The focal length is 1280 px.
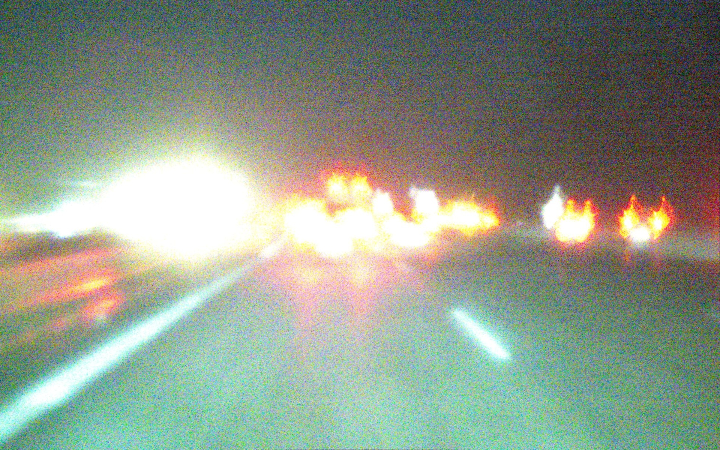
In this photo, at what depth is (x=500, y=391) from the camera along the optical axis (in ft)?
35.3

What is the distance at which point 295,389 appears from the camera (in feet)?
35.6

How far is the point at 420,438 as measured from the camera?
8.49 m

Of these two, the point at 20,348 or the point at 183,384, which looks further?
the point at 20,348

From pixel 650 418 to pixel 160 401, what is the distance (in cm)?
369

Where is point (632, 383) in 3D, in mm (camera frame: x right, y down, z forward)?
(2400, 1414, 11221)

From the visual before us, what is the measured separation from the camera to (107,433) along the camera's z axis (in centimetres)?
862

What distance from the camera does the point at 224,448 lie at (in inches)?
320

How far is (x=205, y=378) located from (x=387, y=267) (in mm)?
20213

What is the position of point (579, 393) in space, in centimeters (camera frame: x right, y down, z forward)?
(183, 142, 1060)

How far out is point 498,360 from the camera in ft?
42.6

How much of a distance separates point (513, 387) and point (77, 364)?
433 cm

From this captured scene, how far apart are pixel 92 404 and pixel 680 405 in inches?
182

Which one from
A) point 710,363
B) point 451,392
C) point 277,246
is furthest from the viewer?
point 277,246

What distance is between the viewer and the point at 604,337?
15.2 metres

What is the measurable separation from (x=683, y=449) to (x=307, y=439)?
2.47 meters

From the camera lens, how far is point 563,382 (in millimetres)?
11343

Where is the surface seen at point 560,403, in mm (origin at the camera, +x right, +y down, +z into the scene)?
(1615, 1450, 10241)

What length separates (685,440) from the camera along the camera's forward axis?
28.5ft

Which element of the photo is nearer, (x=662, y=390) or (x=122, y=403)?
(x=122, y=403)

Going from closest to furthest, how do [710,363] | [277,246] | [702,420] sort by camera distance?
[702,420] → [710,363] → [277,246]

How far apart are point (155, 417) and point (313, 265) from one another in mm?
21997
